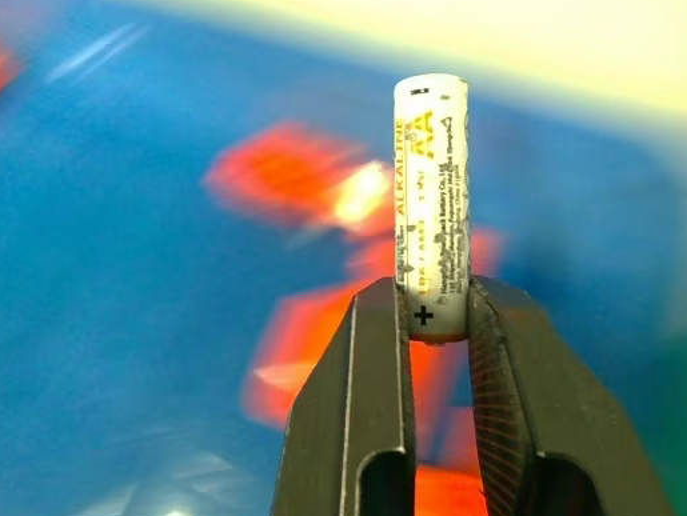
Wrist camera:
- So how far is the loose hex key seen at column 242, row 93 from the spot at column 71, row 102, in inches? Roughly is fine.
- No loose hex key in view, so I can't say.
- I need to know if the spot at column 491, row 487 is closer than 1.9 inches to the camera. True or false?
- false
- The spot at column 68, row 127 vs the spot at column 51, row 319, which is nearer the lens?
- the spot at column 51, row 319
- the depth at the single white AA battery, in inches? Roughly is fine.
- 4 inches
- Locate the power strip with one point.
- I can't answer that: there isn't a power strip in the photo.
